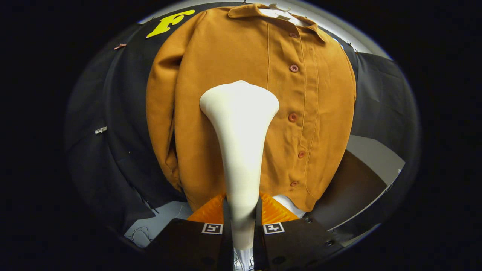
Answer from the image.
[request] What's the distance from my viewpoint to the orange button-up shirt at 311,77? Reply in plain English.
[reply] The camera depth at the orange button-up shirt at 311,77 is 0.164 m.
